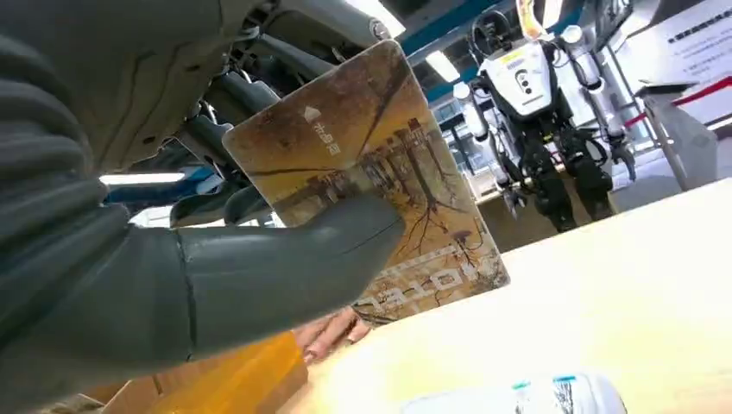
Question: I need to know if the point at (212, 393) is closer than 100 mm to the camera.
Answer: nope

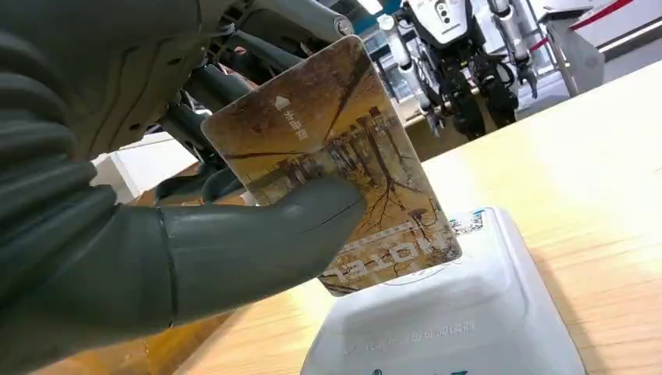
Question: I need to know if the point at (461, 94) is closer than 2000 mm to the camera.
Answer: yep

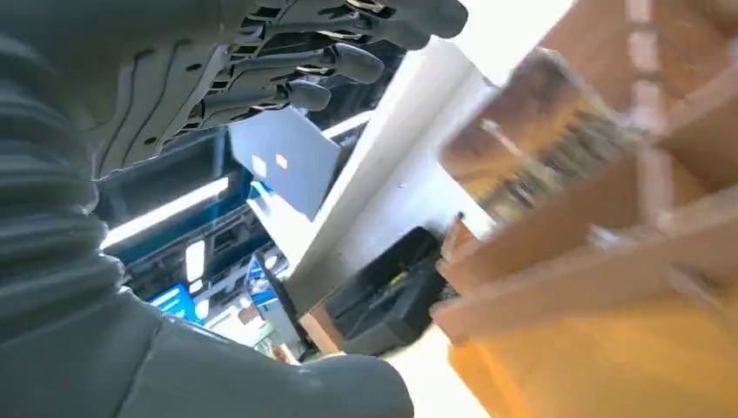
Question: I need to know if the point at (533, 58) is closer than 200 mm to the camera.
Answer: yep

